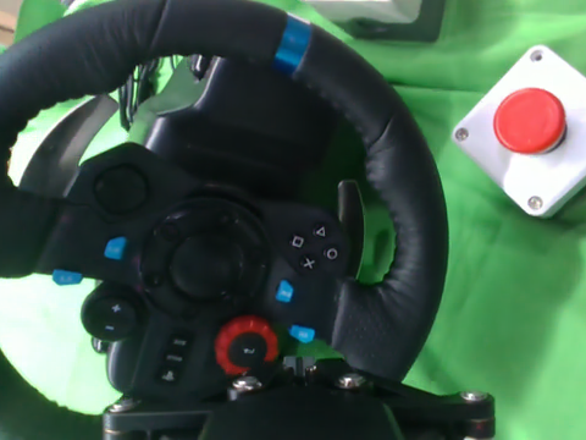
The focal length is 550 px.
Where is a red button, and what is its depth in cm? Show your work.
Position in the image: (543, 131)
Edge pixels: (529, 88), (529, 154)
Span in pixels = 154 - 88 = 66 px
Real span ≈ 3.4 cm
Depth = focal length · real span / span in pixels = 550 · 3.4 / 66 = 28.3 cm
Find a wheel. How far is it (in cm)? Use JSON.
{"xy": [392, 171], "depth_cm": 29.9}
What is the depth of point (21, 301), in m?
0.65
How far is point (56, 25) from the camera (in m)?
0.24
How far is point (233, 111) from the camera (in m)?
0.34
